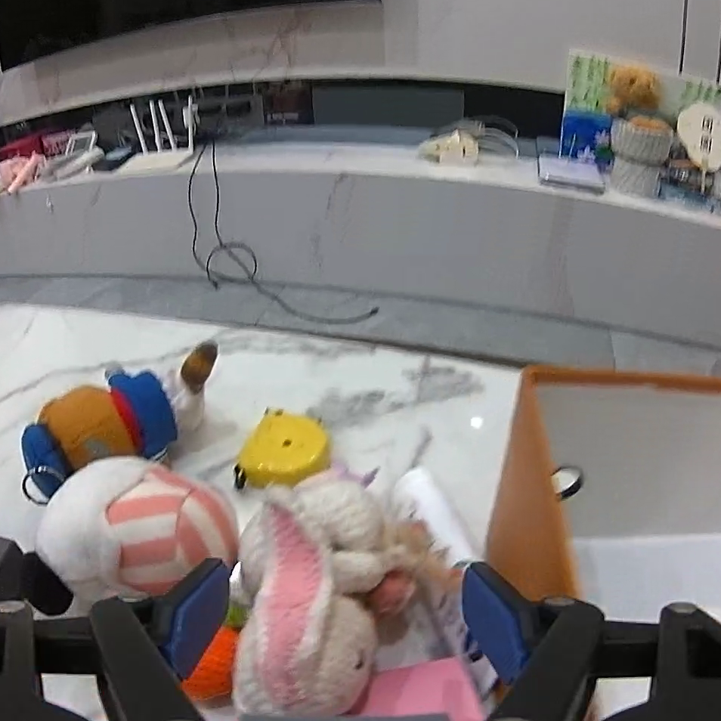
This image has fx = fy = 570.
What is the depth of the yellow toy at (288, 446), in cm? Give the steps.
Physical span ≈ 5.5 cm
Endpoints: (240, 450), (330, 443)
Span in pixels = sqrt((330 - 240)^2 + (450 - 443)^2) = 90 px
Depth = focal length * physical span / span in pixels = 570 * 5.5 / 90 = 34.8 cm
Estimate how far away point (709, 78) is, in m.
0.929
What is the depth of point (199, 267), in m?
1.409
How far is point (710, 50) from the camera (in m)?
0.882
